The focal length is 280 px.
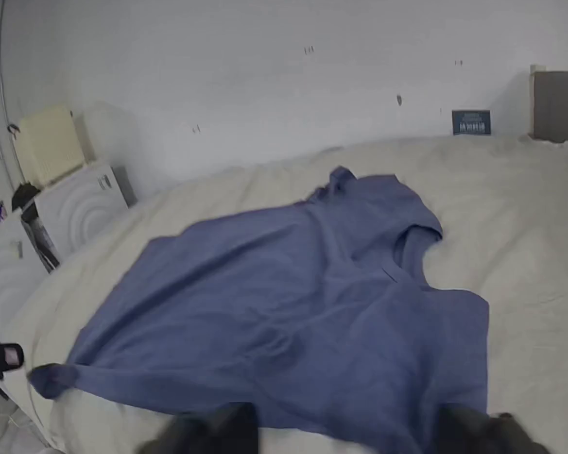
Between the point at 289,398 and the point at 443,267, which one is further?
the point at 443,267

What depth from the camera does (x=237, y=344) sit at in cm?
27.8

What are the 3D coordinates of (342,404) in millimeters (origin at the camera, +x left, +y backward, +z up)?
(-38, -168, -128)

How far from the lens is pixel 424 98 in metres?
1.001

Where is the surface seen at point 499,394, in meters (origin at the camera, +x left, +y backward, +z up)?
(-0.165, -0.139, -0.126)

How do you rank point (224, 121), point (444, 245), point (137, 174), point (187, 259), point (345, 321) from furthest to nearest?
point (137, 174)
point (224, 121)
point (187, 259)
point (444, 245)
point (345, 321)

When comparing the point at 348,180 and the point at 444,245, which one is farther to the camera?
the point at 348,180

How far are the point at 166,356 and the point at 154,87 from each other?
1.506 metres

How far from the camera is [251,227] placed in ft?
1.771

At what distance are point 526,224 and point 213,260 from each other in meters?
0.499

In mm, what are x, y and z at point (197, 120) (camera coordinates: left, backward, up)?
(455, -1356, 555)

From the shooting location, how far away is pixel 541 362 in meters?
0.142

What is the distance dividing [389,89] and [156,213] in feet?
3.393

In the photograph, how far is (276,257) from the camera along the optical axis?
0.411 meters

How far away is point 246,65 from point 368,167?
2.776 feet

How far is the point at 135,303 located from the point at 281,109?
1057 mm

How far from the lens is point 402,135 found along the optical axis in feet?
3.608

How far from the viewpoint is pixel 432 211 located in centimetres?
41.3

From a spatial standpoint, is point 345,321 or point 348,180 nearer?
point 345,321

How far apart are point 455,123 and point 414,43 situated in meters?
0.389

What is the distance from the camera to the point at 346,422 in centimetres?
15.6

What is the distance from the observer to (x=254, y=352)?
231 millimetres

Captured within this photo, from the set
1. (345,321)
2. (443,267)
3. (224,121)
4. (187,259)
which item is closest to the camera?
(345,321)
